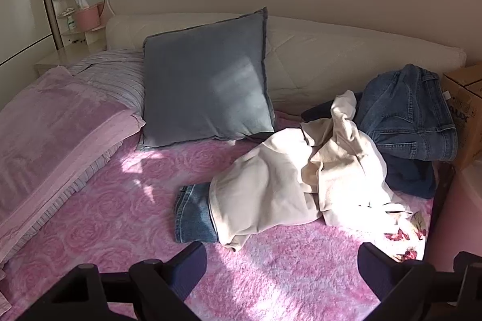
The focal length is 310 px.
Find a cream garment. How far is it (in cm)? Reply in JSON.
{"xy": [325, 167], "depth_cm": 67.7}
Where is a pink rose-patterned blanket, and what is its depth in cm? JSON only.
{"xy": [291, 277], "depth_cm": 57.6}
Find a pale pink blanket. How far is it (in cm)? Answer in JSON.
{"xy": [60, 123], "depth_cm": 65.5}
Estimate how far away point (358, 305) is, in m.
0.523
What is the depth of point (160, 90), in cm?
84.1
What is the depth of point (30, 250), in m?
0.590
